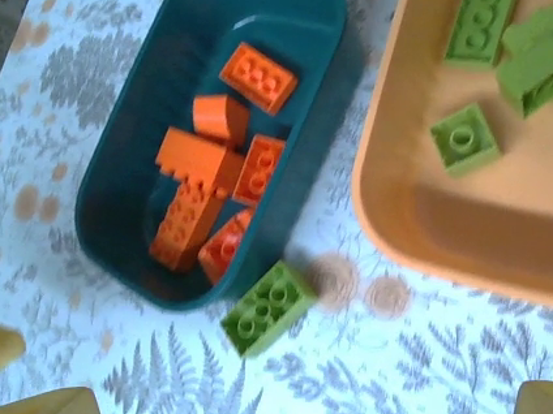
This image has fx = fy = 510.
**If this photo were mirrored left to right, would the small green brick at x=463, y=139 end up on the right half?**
No

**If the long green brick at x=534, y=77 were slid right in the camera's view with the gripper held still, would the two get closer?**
No

